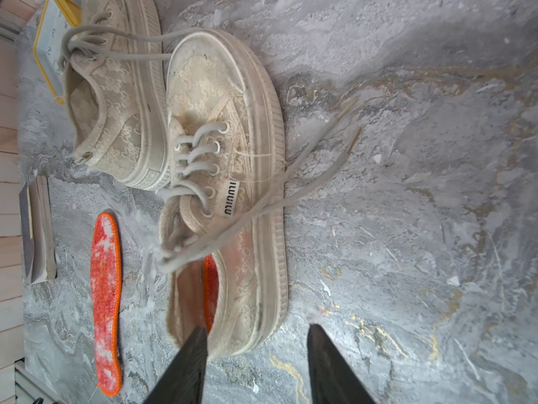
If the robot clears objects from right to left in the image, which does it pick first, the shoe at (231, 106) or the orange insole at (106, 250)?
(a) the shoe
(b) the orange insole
(a) the shoe
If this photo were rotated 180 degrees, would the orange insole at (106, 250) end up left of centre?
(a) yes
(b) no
(b) no
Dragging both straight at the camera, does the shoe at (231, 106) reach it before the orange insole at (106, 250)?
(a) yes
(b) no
(a) yes
